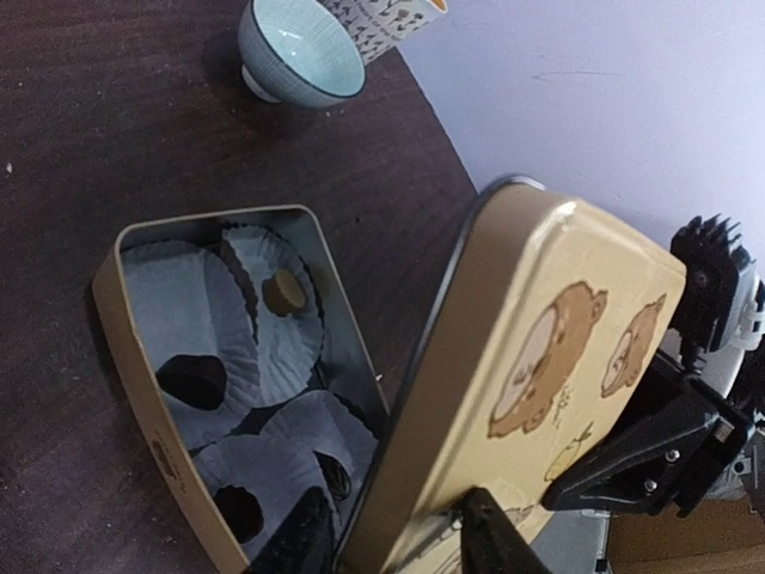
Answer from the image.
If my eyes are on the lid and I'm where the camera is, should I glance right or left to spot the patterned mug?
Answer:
left
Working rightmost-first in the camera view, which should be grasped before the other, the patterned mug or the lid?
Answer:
the lid
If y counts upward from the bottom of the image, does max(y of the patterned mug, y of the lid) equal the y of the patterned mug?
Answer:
yes
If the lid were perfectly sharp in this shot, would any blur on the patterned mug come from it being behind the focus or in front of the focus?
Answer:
behind the focus
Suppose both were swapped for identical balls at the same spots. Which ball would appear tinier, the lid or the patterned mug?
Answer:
the patterned mug
